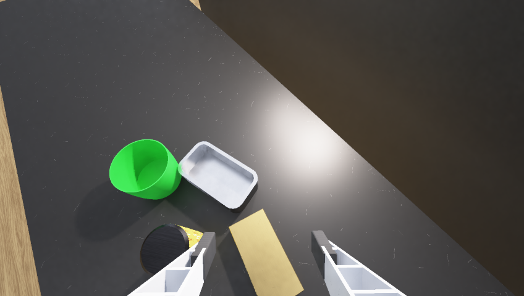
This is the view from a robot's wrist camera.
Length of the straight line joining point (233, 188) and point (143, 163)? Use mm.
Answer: 211
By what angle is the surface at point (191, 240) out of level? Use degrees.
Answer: 89
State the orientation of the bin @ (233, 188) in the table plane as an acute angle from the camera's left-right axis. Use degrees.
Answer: 33
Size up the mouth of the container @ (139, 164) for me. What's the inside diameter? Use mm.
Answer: 104
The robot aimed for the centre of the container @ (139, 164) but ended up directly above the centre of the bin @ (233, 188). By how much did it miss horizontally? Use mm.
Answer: 138
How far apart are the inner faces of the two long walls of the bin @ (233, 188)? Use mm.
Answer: 72
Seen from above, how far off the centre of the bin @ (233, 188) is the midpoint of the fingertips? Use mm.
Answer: 162
